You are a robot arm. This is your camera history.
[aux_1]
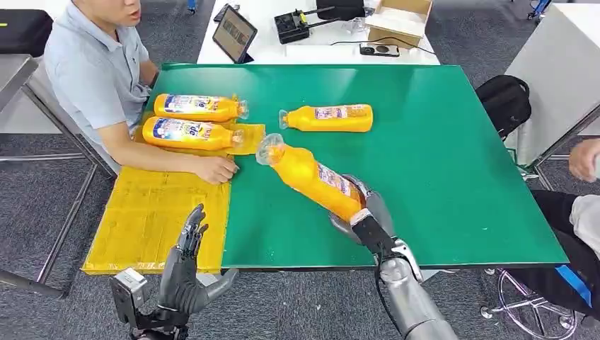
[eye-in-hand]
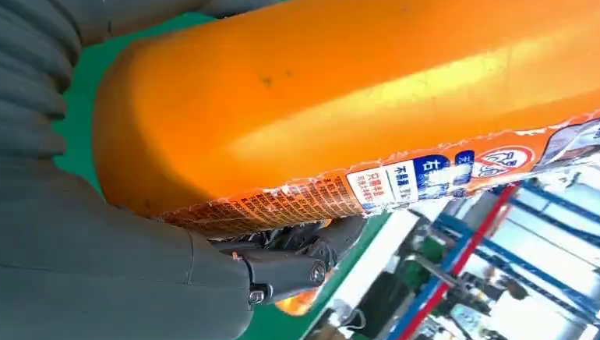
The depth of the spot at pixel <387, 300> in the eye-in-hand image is 102.9 centimetres.
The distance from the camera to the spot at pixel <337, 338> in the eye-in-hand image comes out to 85.2 centimetres.
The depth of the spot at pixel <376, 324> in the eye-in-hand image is 102.9 centimetres.
